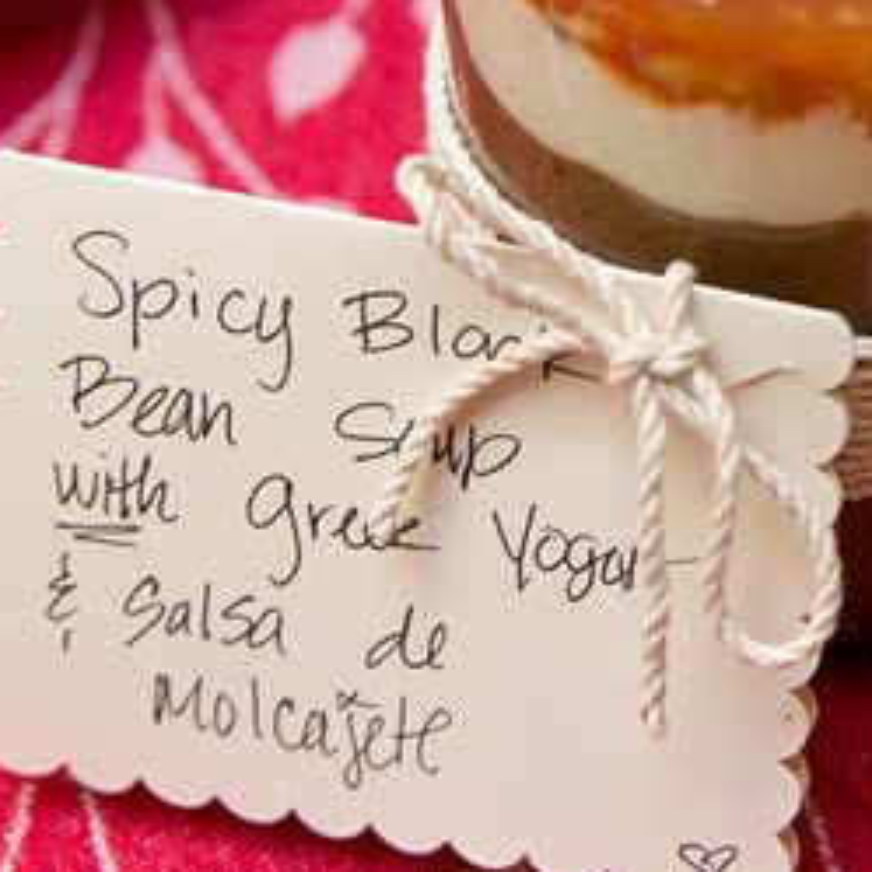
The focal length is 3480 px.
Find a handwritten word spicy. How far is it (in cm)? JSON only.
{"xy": [183, 302], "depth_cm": 36.2}
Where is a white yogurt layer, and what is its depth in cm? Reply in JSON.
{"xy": [779, 152], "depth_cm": 34.8}
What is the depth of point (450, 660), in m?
0.366
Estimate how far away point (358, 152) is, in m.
0.475
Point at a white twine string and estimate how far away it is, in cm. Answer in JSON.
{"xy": [649, 386], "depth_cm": 34.7}
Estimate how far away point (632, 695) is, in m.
0.363
